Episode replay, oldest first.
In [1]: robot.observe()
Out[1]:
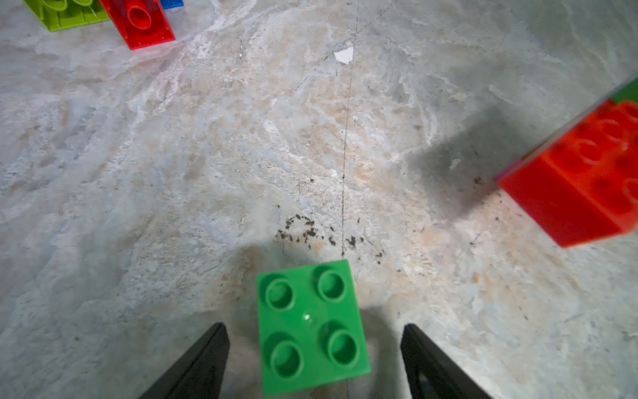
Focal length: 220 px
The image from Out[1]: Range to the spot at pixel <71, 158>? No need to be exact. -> 128 mm
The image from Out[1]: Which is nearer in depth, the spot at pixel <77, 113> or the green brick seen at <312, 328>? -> The green brick seen at <312, 328>
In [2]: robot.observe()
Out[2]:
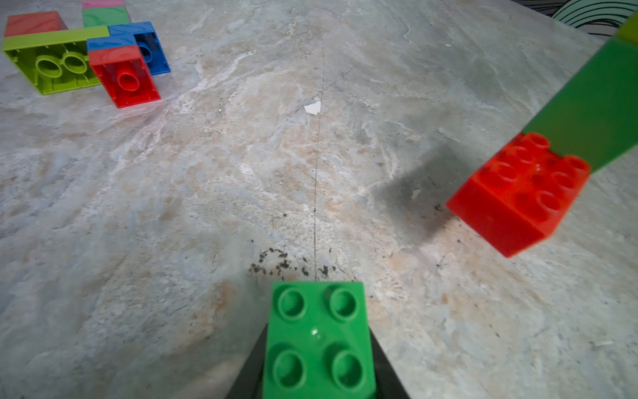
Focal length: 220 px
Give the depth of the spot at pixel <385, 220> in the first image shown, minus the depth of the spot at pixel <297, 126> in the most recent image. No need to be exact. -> -61 mm
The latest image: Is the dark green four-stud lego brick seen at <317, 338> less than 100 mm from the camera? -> Yep
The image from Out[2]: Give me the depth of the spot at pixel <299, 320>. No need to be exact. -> 67 mm
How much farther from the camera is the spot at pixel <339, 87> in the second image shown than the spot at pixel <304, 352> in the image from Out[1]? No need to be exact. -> 160 mm
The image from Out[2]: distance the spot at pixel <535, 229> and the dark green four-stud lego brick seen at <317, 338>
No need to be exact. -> 85 mm
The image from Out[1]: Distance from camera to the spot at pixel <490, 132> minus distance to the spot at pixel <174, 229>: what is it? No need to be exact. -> 41 mm
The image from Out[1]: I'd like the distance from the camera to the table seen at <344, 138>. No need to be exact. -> 146 mm
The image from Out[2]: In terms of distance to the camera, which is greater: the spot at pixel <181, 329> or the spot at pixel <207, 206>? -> The spot at pixel <207, 206>
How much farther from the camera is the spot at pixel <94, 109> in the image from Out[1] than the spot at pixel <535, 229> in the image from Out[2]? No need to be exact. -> 61 mm
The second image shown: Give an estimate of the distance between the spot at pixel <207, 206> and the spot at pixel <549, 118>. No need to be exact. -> 180 mm
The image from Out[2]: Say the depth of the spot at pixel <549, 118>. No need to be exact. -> 99 mm
